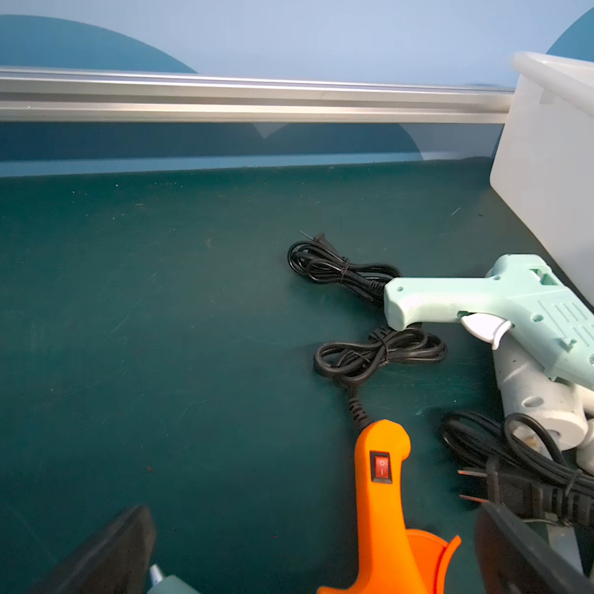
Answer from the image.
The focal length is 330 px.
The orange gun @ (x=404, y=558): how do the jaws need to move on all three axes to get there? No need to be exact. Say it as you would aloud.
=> Right by thirty-five millimetres, down by fifty-six millimetres, forward by sixteen millimetres.
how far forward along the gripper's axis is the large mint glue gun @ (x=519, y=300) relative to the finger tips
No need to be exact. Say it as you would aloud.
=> One hundred eighteen millimetres.
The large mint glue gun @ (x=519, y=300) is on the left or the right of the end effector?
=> Right.
